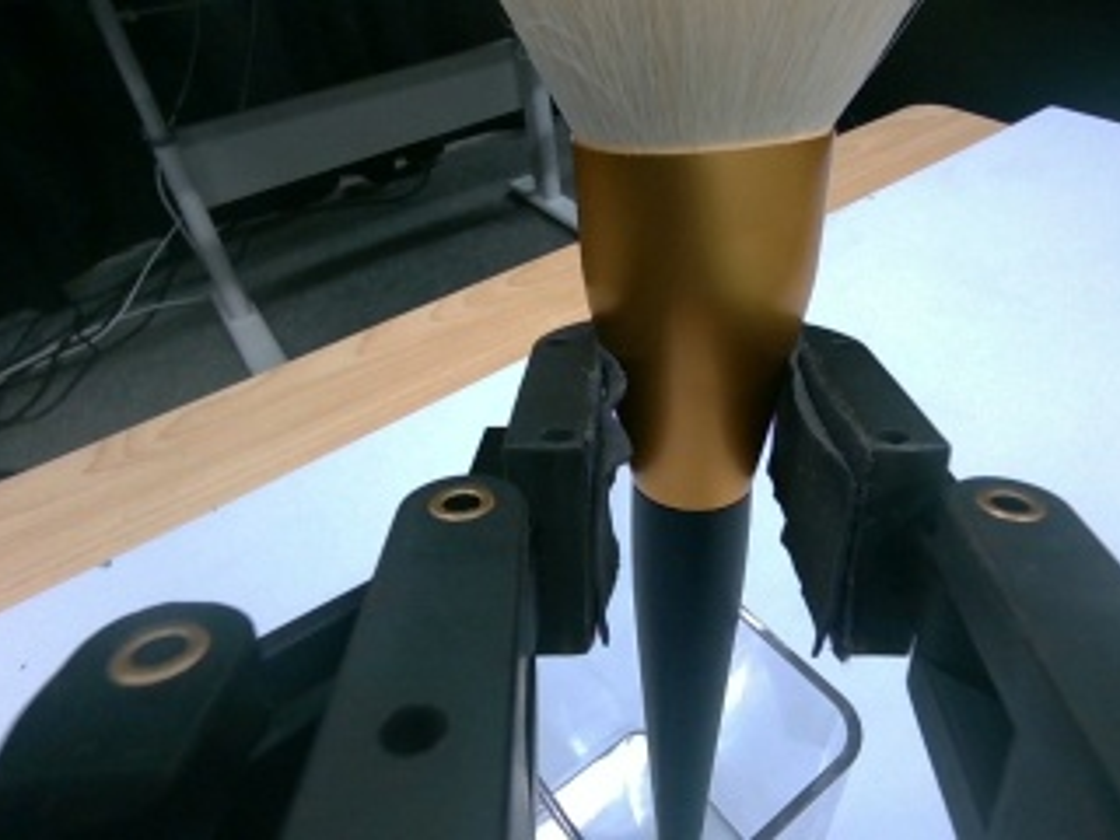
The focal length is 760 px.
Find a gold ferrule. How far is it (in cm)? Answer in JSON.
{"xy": [701, 218], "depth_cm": 8.6}
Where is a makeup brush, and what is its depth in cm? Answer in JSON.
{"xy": [701, 85], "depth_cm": 7.8}
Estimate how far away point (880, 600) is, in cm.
8.3
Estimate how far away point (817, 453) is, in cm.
8.8
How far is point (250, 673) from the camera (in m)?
0.061
